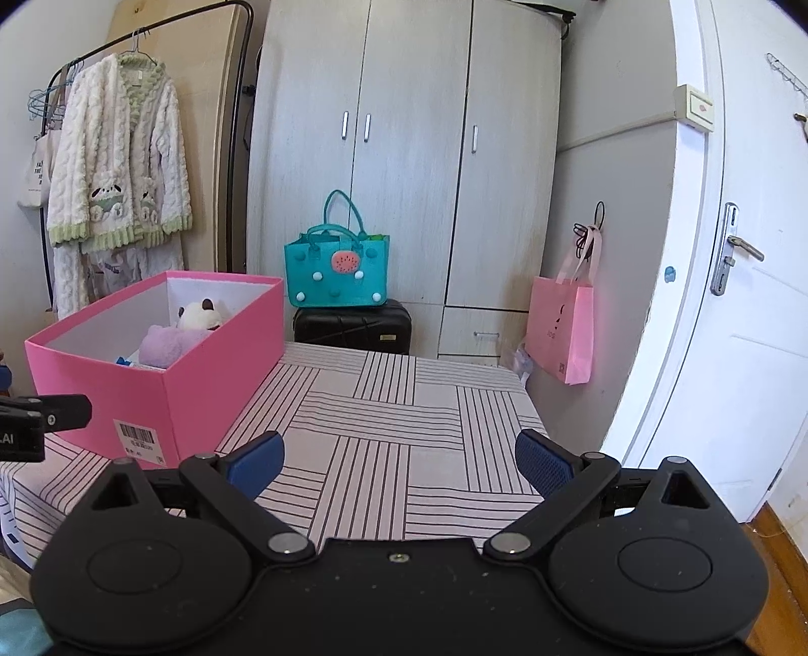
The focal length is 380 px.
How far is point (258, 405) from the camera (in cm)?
40.1
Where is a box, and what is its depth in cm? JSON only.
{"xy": [167, 394], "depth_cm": 23.6}
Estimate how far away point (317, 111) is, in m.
1.032
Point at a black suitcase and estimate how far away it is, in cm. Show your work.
Location: (354, 328)
Edges: (294, 316), (411, 328)
Size in pixels = √((411 − 294)² + (328 − 316)²) = 118 px
Physical size ≈ 35.4 cm
Depth = focal length × physical size / size in pixels = 380 × 35.4 / 118 = 114.0 cm
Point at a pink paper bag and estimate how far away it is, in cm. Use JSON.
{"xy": [561, 328], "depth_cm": 97.8}
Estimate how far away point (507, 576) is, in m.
0.048
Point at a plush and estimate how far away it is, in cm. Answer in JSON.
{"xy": [177, 338], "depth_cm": 38.3}
